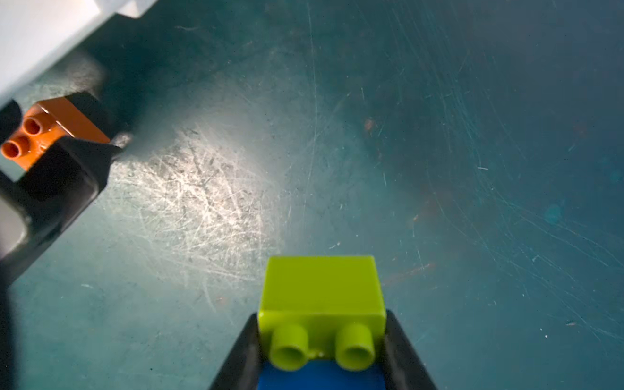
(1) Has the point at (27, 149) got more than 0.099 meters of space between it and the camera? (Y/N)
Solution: Y.
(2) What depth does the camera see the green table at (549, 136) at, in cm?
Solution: 19.9 centimeters.
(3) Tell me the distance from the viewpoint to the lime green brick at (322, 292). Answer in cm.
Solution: 8.6 centimeters.
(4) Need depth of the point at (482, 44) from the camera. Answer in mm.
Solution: 177 millimeters.
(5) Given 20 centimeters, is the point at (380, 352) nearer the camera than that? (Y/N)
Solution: Y.
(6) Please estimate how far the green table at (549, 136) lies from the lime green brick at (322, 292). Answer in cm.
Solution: 19.5 centimeters.
